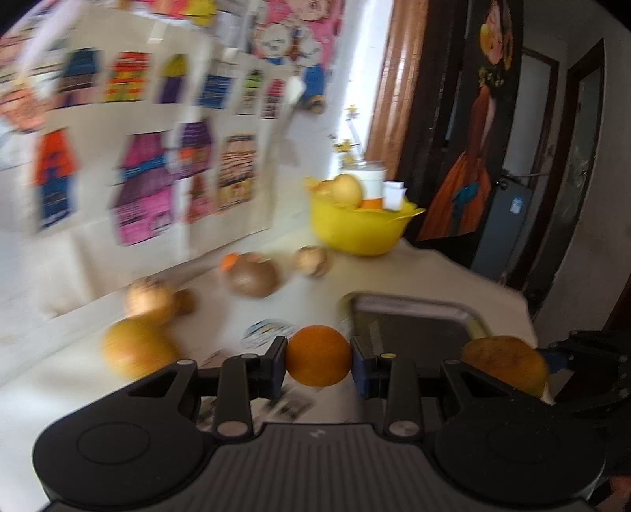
### does the yellow pear at (136,349) sit closer to the lens than the tray at (414,311) does
Answer yes or no.
yes

### Work out how far point (497,71) is from the tray at (414,311). Answer in centimeters.
113.5 centimeters

### For this image, determine the depth of point (289,151). Answer in centimeters.
45.7 centimeters

